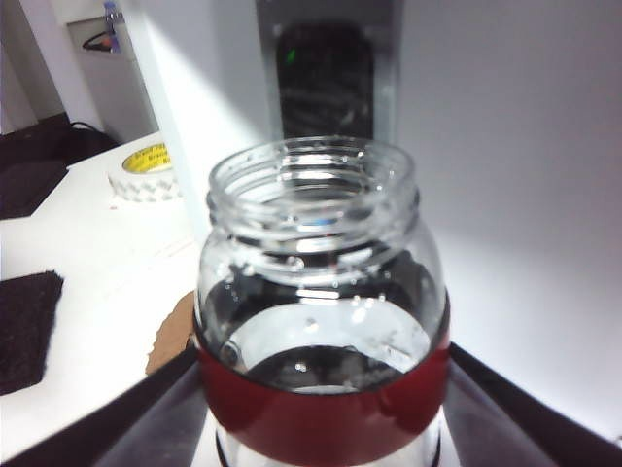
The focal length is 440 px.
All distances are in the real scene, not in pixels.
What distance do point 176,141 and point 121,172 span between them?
33.3 cm

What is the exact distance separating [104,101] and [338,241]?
6.207 feet

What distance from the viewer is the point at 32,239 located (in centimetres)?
40.6

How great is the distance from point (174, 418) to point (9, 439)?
0.720 feet

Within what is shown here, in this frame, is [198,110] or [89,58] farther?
[89,58]

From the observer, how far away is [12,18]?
2.847m

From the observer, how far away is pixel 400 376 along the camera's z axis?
0.072 m

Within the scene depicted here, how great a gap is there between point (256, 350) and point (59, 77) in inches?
86.33

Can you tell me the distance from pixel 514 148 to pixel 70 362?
0.909ft

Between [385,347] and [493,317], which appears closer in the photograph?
[385,347]

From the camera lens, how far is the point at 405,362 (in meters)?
0.073

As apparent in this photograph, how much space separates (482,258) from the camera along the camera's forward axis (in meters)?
0.145

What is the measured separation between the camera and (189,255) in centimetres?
35.3

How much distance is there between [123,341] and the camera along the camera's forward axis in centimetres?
28.3

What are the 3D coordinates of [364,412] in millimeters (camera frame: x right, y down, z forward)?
(8, 29, 71)

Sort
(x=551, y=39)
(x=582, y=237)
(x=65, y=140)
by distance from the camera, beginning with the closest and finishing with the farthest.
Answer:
(x=551, y=39), (x=582, y=237), (x=65, y=140)

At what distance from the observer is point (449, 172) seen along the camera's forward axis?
0.132 meters

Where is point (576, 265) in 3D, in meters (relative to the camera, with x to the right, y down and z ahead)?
(0.072, 0.009, 0.124)

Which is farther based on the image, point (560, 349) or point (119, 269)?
point (119, 269)

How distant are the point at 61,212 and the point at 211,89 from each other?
36.8cm

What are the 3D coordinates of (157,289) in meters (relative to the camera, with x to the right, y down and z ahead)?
(-0.115, 0.041, 0.322)

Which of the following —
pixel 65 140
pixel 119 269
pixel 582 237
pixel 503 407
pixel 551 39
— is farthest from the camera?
pixel 65 140

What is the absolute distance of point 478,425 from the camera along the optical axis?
0.077 m
